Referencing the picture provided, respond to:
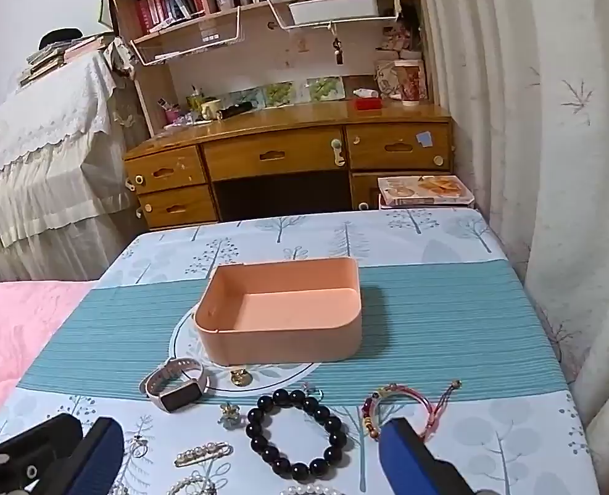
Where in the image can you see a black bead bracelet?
(297,440)

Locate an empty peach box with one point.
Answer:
(281,320)

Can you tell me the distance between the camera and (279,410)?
321mm

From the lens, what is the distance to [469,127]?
3.396 feet

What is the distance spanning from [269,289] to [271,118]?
1.03 metres

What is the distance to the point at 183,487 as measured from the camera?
255mm

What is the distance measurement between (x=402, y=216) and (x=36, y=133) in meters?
1.61

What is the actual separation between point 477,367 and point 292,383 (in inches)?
7.38

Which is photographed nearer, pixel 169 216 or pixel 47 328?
pixel 47 328

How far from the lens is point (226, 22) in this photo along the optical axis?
140.7cm

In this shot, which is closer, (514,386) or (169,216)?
(514,386)

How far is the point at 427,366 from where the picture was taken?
346 millimetres

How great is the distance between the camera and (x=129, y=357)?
1.343ft

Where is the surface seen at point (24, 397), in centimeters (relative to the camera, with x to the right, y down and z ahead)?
(-36.3, 18.2, 36.3)

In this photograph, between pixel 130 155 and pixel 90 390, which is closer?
pixel 90 390

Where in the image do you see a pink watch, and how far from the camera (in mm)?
[176,385], 362 mm

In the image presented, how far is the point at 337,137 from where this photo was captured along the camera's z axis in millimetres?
1185

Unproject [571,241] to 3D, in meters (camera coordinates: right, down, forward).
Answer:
(0.382, -0.029, 0.443)

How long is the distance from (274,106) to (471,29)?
1041 mm

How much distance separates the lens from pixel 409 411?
0.30 metres

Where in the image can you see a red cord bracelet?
[405,403]
